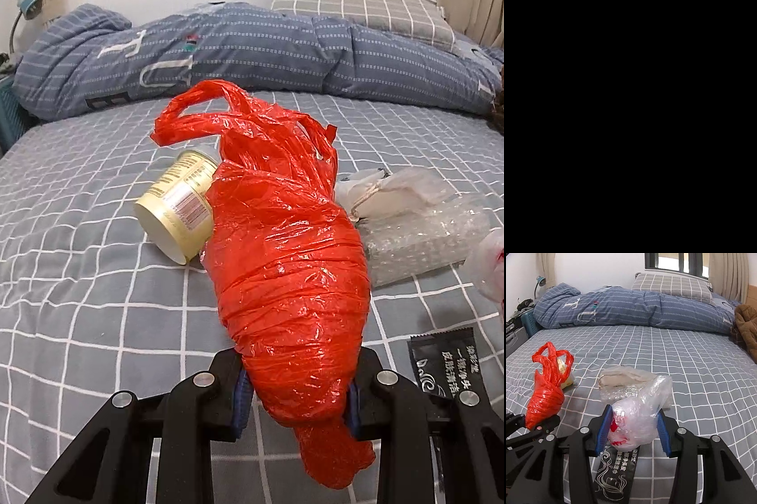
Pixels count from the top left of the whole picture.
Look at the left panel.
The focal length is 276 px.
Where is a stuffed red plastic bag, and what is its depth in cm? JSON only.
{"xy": [288, 256], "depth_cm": 8.9}
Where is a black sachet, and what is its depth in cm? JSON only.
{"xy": [447, 363], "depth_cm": 17.0}
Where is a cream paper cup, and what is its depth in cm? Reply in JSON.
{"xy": [178, 207], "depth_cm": 17.8}
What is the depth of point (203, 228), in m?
0.19
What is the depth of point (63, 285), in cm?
19.2
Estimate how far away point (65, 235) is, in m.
0.23
